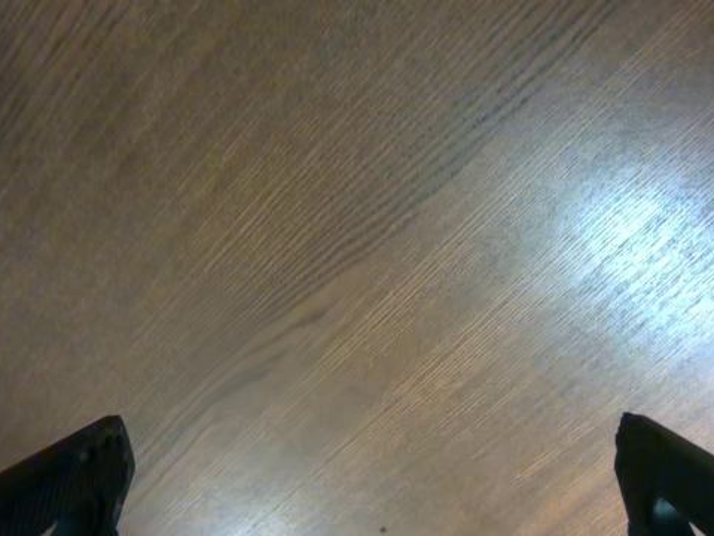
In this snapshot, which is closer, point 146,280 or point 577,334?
point 146,280

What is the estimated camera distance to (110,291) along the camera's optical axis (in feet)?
0.893

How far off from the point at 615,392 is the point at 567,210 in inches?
5.13

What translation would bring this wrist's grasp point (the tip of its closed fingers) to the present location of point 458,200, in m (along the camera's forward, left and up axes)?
(0.167, -0.055, 0.071)

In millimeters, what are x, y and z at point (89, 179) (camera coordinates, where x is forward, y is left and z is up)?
(251, 138, 46)

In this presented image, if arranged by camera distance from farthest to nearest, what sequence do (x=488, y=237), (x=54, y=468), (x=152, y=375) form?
(x=152, y=375) → (x=488, y=237) → (x=54, y=468)

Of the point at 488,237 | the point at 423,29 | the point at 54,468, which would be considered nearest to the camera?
the point at 54,468

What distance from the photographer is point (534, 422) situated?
1.031 feet

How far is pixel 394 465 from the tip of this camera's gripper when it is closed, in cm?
24.8

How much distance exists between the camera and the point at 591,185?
0.262m

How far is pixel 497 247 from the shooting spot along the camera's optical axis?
0.272 meters

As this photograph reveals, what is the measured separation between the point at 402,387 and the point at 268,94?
187 millimetres

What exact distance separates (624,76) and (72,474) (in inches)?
11.00

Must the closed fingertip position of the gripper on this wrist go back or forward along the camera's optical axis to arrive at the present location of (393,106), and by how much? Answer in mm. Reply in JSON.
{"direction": "forward", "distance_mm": 149}

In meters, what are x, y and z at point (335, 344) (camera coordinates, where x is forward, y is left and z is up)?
(0.289, 0.013, -0.046)

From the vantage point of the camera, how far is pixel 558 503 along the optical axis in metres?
0.339

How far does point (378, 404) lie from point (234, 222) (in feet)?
0.468

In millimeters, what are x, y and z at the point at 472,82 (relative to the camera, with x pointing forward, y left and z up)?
(242, -58, 93)

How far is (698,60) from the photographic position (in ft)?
0.793

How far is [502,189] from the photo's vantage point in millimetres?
261

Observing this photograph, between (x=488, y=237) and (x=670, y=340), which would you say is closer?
(x=488, y=237)

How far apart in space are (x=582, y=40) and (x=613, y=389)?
21.1 cm

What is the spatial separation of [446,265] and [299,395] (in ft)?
0.396

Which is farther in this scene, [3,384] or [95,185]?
[3,384]

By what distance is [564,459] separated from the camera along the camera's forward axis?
0.326 metres

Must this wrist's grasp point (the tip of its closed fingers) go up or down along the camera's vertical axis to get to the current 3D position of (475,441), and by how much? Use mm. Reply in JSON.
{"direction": "down", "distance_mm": 80}

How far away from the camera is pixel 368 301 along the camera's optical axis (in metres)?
0.280
